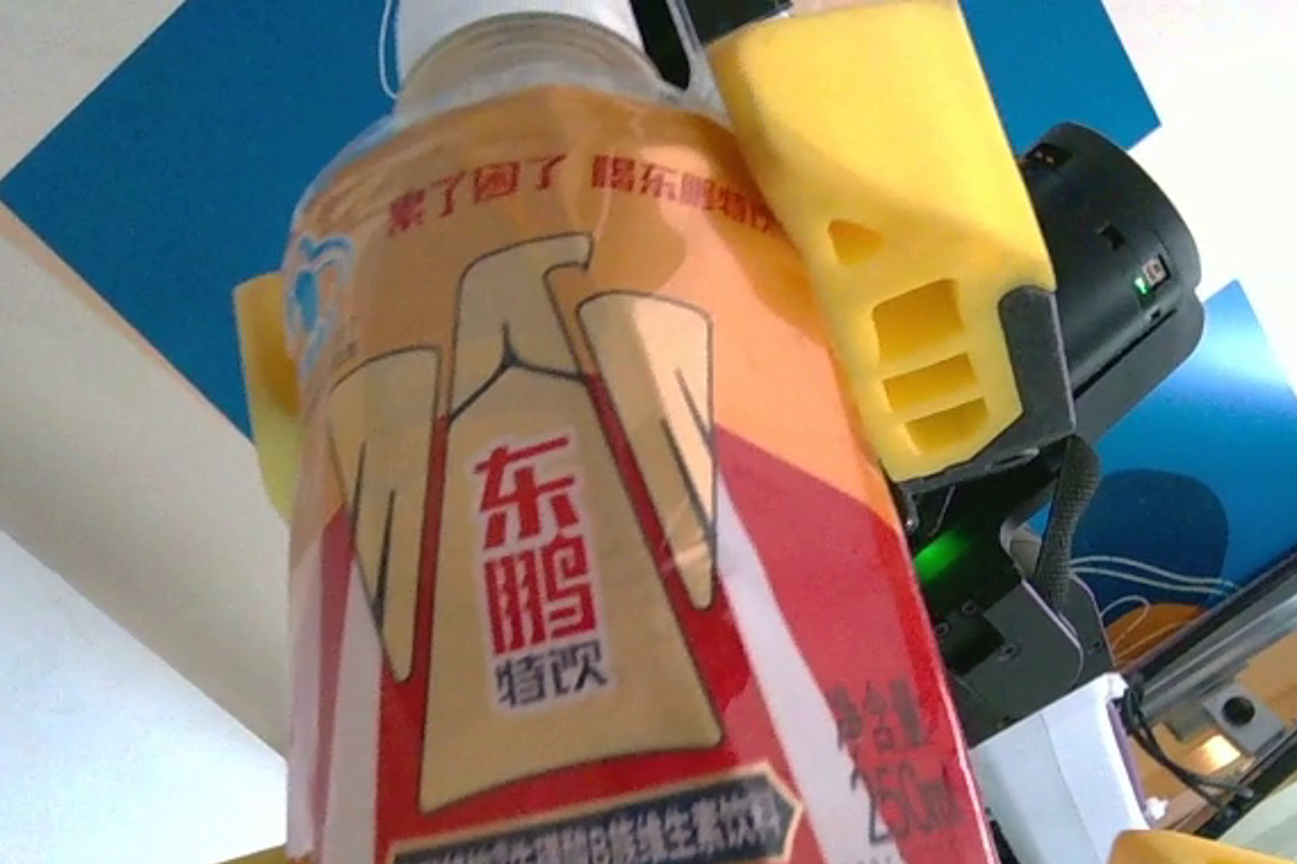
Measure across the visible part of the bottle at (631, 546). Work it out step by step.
Real span ≈ 4.8 cm
Opposite edges: (293, 548), (904, 546)
Span in pixels = √((904 - 293)² + (548 - 546)²) = 611 px
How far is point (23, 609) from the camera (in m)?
0.529
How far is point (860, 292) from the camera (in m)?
0.090
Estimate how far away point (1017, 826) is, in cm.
35.6
